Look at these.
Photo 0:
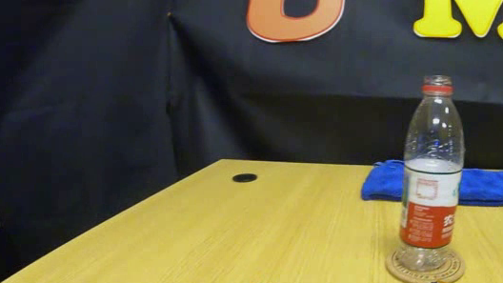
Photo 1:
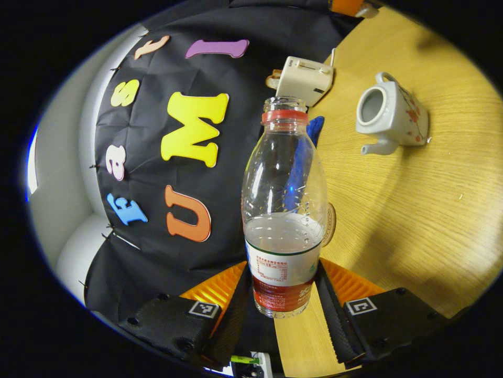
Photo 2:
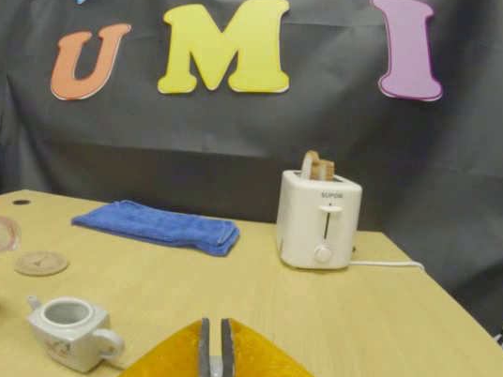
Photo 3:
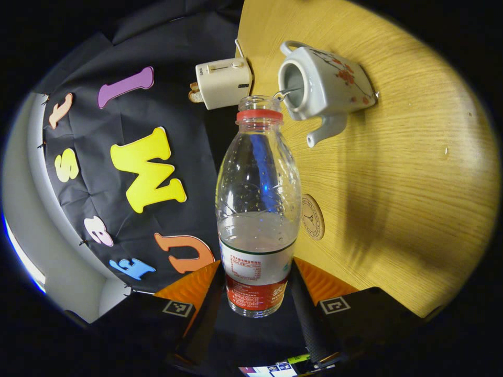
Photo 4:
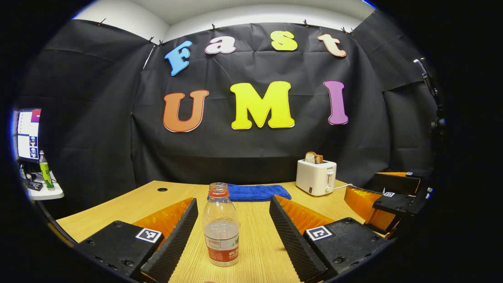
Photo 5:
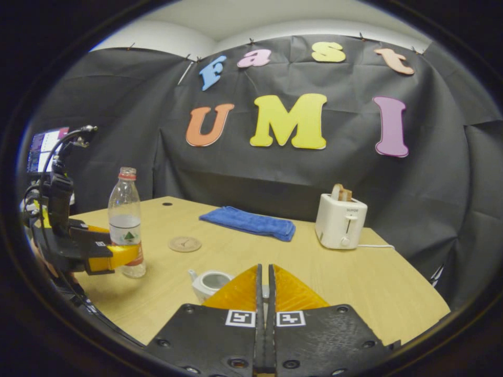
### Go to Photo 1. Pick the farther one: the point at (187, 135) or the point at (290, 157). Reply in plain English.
Between the point at (290, 157) and the point at (187, 135), the one that lies farther from the camera is the point at (187, 135).

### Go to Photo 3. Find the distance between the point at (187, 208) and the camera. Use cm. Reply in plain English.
In camera coordinates, the point at (187, 208) has a depth of 67.3 cm.

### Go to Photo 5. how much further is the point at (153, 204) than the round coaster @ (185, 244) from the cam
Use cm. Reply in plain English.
The depth of the point at (153, 204) exceeds that of the round coaster @ (185, 244) by 35.7 cm.

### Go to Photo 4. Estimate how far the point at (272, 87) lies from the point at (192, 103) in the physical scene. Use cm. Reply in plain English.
Between the point at (192, 103) and the point at (272, 87), the distance is 48.7 cm.

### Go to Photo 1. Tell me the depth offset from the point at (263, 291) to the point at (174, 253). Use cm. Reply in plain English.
Taking the point at (263, 291) as the reference, the point at (174, 253) is farther away by 74.1 cm.

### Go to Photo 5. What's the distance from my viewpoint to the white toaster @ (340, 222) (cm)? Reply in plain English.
The z-distance from the camera to the white toaster @ (340, 222) is 41.0 cm.

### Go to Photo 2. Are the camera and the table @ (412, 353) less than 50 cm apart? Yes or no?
Yes.

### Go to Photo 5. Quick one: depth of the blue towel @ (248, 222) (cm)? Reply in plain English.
In camera coordinates, the blue towel @ (248, 222) has a depth of 59.5 cm.

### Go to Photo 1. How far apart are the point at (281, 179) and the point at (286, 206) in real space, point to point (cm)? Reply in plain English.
Measured in 3D, the distance from the point at (281, 179) to the point at (286, 206) is 1.9 cm.

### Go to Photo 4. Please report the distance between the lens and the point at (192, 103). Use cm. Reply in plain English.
The camera is separated from the point at (192, 103) by 78.5 cm.

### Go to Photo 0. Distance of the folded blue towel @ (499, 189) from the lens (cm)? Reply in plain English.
The distance between the lens and the folded blue towel @ (499, 189) is 37.9 cm.

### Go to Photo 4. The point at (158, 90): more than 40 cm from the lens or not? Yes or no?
Yes.

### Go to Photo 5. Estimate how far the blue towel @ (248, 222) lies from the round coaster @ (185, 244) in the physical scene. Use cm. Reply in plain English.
From the round coaster @ (185, 244) to the blue towel @ (248, 222) it is 25.5 cm.

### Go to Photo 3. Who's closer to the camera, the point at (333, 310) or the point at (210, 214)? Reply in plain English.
Between the point at (333, 310) and the point at (210, 214), the lens is nearest to the point at (333, 310).

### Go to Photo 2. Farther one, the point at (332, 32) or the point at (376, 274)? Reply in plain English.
Of the point at (332, 32) and the point at (376, 274), the more remote from the camera is the point at (332, 32).

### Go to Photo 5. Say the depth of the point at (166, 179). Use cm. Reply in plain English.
The camera sees the point at (166, 179) at a depth of 101.4 cm.

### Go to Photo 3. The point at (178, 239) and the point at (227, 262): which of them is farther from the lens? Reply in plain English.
Comparing how far the point at (178, 239) and the point at (227, 262) are from the camera, the farther is the point at (178, 239).

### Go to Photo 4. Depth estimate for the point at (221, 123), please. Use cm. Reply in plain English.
The point at (221, 123) has a depth from the camera of 76.9 cm.

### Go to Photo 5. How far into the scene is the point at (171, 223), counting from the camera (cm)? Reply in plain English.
In camera coordinates, the point at (171, 223) has a depth of 54.8 cm.

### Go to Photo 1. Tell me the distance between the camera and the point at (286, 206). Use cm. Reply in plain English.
The camera depth at the point at (286, 206) is 9.5 cm.

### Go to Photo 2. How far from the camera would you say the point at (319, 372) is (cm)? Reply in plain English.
The point at (319, 372) has a depth from the camera of 22.6 cm.

